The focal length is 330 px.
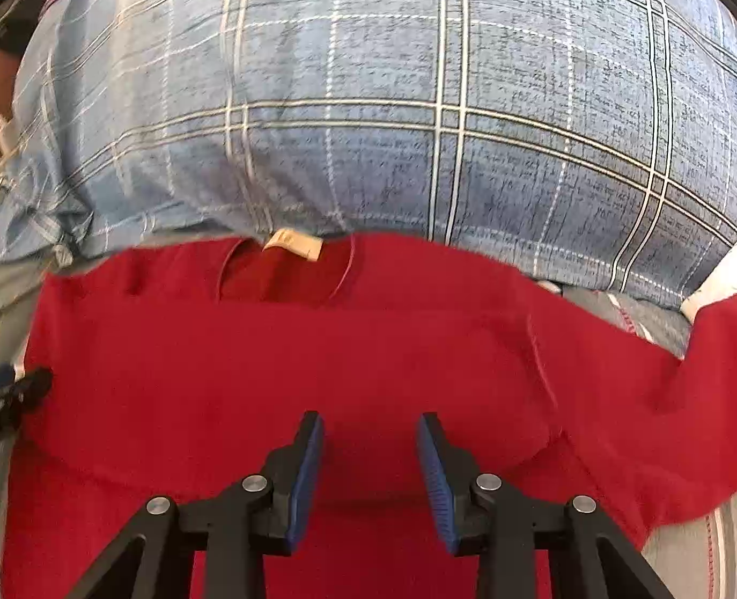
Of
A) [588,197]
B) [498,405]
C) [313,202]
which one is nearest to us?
[498,405]

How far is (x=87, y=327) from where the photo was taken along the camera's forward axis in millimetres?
165

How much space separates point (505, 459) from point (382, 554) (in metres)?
0.059

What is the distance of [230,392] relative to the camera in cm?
13.8

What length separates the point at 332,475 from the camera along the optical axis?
11.5 centimetres

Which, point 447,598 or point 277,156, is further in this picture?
point 277,156

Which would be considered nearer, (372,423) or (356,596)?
(356,596)

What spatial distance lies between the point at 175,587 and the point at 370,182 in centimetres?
23.2

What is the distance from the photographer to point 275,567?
8.9cm

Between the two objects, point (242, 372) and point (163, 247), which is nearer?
point (242, 372)

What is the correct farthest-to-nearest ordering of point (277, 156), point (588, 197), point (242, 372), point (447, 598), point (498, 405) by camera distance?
point (277, 156), point (588, 197), point (242, 372), point (498, 405), point (447, 598)

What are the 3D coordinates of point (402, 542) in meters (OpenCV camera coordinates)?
(0.013, 0.087, 0.095)

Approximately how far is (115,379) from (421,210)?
223mm

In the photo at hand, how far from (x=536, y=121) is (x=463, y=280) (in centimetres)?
11.7

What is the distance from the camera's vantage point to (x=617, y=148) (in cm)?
15.8

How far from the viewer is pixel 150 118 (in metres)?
0.210

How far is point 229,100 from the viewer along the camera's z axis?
197 mm

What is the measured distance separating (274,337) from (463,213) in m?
0.151

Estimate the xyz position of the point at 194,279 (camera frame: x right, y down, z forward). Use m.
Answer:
(-0.122, -0.017, 0.211)

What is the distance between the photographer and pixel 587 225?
196 mm

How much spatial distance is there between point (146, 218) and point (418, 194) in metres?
0.266

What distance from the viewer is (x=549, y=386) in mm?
127

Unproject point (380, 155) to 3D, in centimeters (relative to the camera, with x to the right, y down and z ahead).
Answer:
(0.8, -9.6, 20.5)
